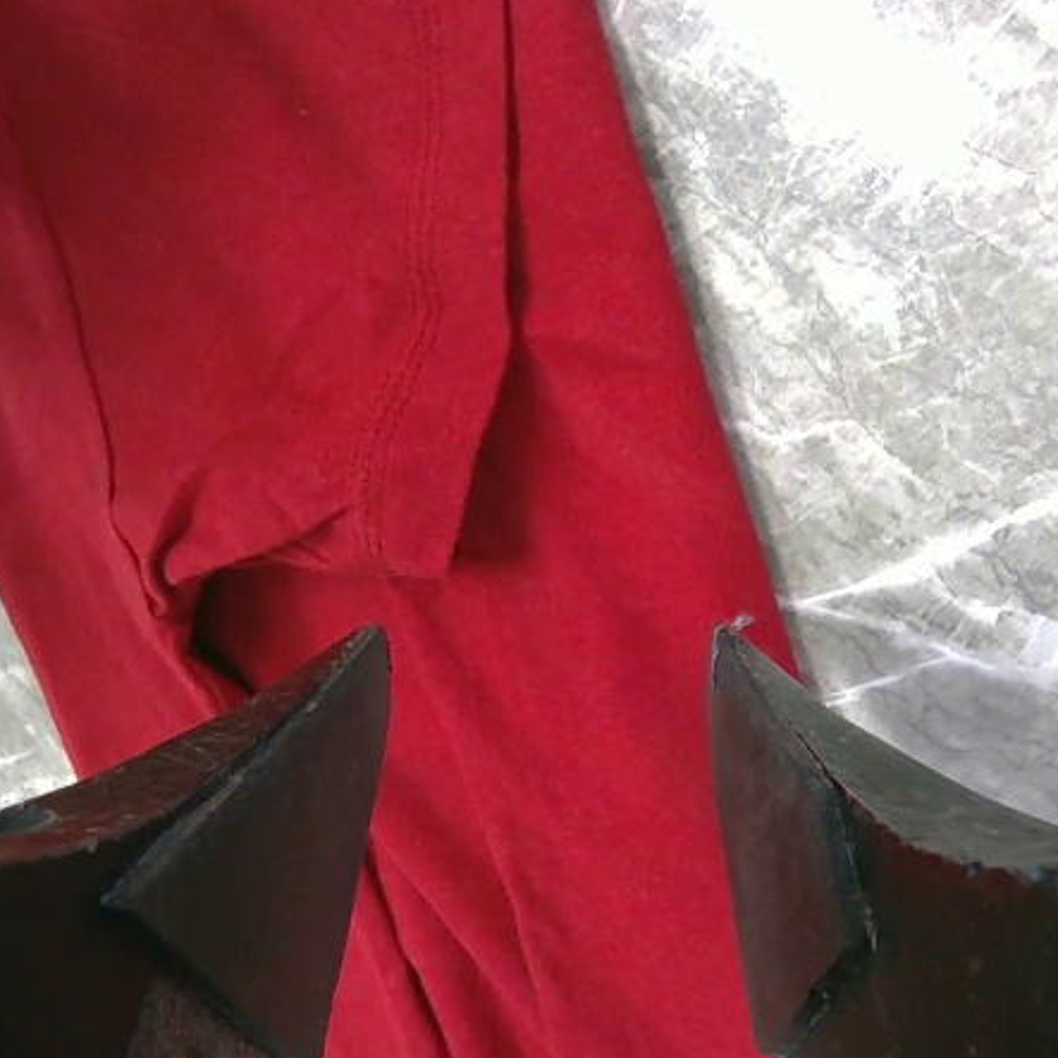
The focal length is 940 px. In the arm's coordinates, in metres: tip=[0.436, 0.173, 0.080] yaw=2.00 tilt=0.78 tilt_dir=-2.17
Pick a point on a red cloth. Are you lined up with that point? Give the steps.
Red cloth: pixel (275, 266)
Spot straight below the gripper: (678, 569)
Gap right in the picture ≈ -0.105 m
Gap up in the picture ≈ 0.064 m
Picture right, in the arm's axes = (cos(yaw), sin(yaw)) = (cos(2.00), sin(2.00)) = (-0.416, 0.909)
Picture up, in the arm's axes = (-sin(yaw), cos(yaw)) = (-0.909, -0.416)
Move = gap right * picture right + gap up * picture up = -0.105 * (-0.416, 0.909) + 0.064 * (-0.909, -0.416) = (-0.014, -0.122) m
Goal = tip + move = (0.436, 0.173) + (-0.014, -0.122) = (0.422, 0.051) m
Distance to move = sqrt((-0.014)^2 + (-0.122)^2) = 0.123 m
Lined up (within 0.02 m)? 0.123 >= 0.02, so no
